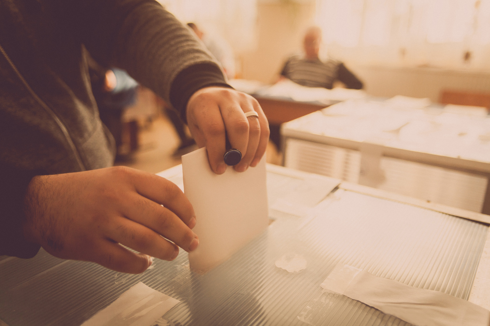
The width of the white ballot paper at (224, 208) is 3 in.
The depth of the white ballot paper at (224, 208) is 19 in.
